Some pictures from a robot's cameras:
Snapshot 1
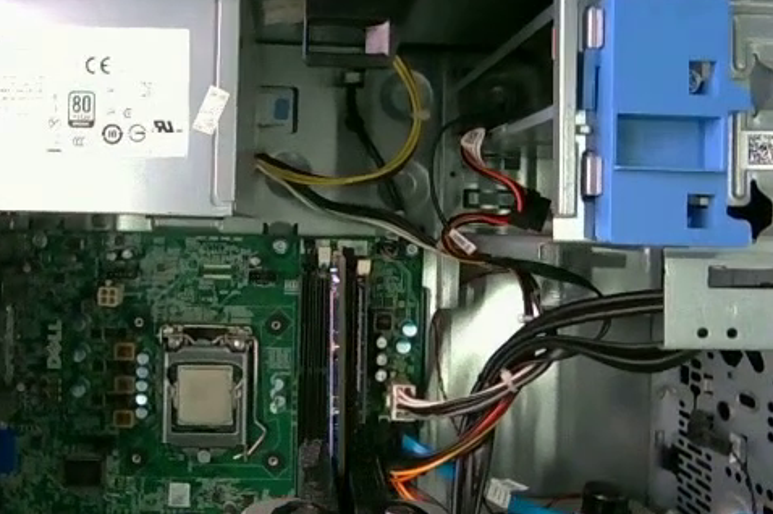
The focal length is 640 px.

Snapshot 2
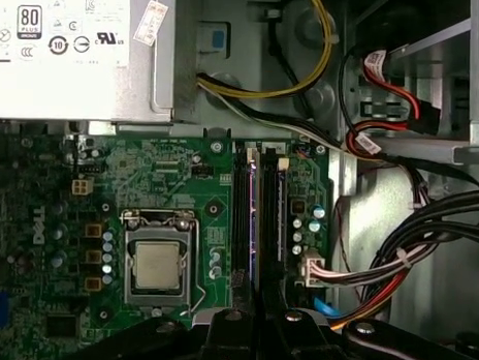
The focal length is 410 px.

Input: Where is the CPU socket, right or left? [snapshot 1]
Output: Left.
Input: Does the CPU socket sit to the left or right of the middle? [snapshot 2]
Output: Left.
